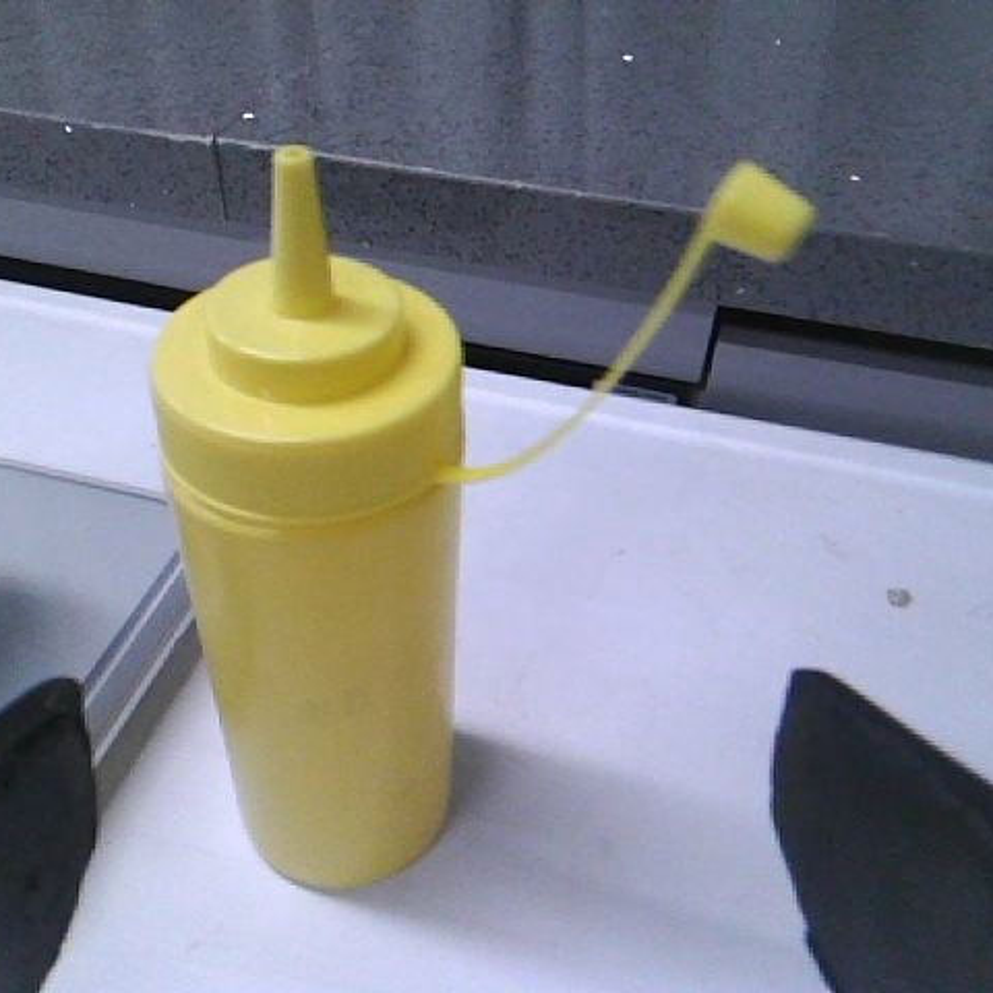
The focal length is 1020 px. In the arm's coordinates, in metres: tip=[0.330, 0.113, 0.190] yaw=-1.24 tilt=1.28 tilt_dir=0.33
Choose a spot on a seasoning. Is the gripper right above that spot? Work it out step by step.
Seasoning: at (311, 600)
Spot straight below the gripper: below the picture
Error right in the picture ≈ -0.028 m
Error up in the picture ≈ 0.068 m
Picture right, in the arm's axes = (cos(yaw), sin(yaw)) = (cos(-1.24), sin(-1.24)) = (0.325, -0.946)
Picture up, in the arm's axes = (-sin(yaw), cos(yaw)) = (0.946, 0.325)
Move = error right × picture right + error up × picture up = -0.028 × (0.325, -0.946) + 0.068 × (0.946, 0.325) = (0.055, 0.049) m
Goal = tip + move = (0.330, 0.113) + (0.055, 0.049) = (0.385, 0.162) m
Distance to move = √(0.055² + 0.049²) = 0.074 m
Lined up (within 0.02 m)? 0.074 ≥ 0.02, so no
